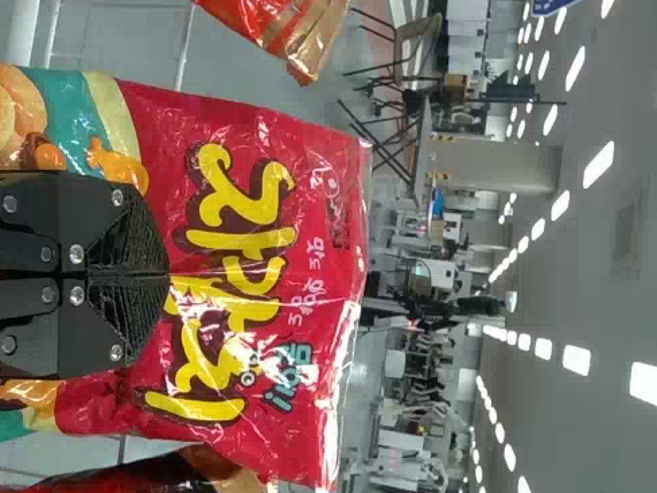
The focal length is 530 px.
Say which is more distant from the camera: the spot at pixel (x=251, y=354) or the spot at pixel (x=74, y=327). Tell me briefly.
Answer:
the spot at pixel (x=251, y=354)
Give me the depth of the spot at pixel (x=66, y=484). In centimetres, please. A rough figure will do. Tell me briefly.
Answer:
Approximately 21 cm.
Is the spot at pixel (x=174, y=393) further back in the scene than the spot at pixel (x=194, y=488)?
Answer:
no
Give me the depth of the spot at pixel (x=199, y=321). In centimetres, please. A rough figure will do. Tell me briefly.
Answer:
Looks like 18 cm.
